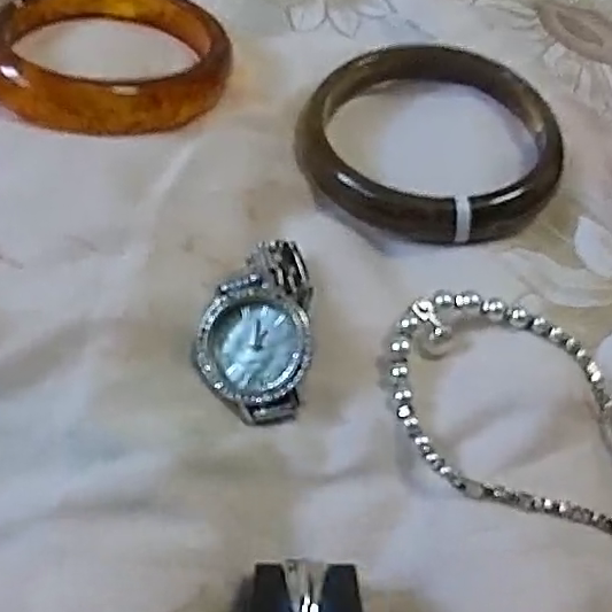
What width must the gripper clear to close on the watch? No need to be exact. Around 0.02 m
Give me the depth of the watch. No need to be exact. Around 0.14 m
